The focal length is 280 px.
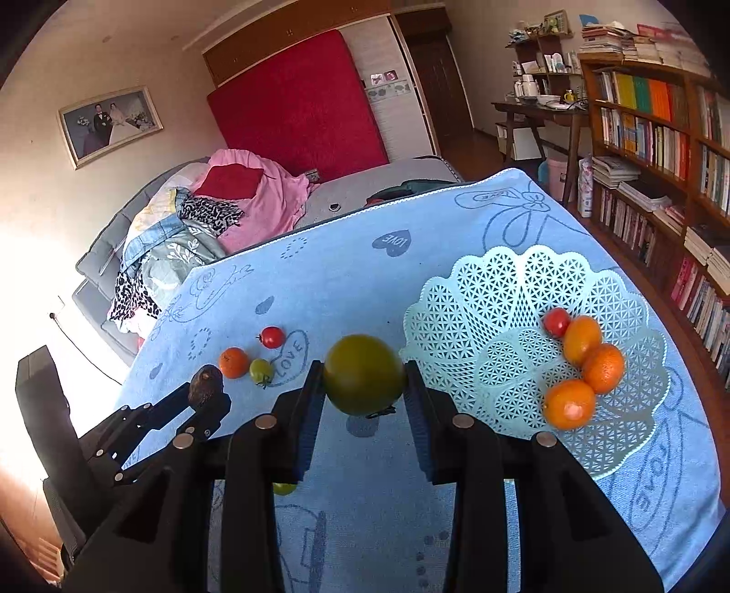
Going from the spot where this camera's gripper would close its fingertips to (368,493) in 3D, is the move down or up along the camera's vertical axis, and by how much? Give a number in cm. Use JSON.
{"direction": "down", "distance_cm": 11.5}

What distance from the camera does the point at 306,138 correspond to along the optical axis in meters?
2.723

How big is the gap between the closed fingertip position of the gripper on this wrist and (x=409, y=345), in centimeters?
8.5

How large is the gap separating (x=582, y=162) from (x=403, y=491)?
203.1 cm

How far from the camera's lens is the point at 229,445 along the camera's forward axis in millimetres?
64

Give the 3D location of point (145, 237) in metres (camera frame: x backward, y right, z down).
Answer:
(-1.011, -1.015, -0.289)

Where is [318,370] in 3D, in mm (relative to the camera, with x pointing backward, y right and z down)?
(-112, -18, 29)

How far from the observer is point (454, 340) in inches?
9.22

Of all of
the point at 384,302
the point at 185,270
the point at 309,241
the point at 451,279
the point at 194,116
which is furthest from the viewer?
the point at 194,116

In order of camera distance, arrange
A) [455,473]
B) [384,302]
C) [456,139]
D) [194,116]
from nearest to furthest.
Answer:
[455,473] → [384,302] → [194,116] → [456,139]

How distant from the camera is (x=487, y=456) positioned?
5.9 cm

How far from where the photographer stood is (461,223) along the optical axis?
15.57 inches

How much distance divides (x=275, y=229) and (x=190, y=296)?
108.6 centimetres

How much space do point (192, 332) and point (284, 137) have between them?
305.0cm

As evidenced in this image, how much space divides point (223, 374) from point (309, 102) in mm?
3132

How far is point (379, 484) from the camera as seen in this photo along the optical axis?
18.5 centimetres

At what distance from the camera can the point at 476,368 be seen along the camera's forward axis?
22.2 cm

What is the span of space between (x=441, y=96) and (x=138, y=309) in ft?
17.867

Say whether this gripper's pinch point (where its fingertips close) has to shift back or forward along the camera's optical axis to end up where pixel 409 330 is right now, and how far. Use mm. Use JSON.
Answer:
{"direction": "forward", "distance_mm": 83}

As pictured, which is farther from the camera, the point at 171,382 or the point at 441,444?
the point at 171,382

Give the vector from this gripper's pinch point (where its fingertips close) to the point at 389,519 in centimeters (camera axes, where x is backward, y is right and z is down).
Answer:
(-3.2, 2.0, 12.7)

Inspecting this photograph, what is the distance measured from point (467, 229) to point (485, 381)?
0.240 meters

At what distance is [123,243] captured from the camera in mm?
1295

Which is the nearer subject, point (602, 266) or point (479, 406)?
point (479, 406)

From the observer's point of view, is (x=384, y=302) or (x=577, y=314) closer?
(x=577, y=314)

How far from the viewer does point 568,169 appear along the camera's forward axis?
1228 millimetres

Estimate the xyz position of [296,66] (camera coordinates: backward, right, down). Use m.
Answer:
(-2.205, -0.702, -2.529)
